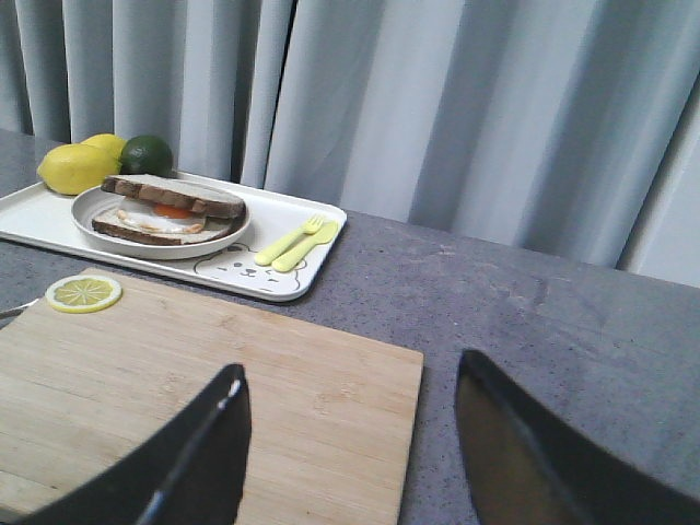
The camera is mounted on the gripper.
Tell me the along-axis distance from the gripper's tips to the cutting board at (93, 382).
8.9 inches
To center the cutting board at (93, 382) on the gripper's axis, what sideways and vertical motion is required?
Left by 7.2 inches / down by 5.9 inches
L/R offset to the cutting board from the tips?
Left by 7.2 inches
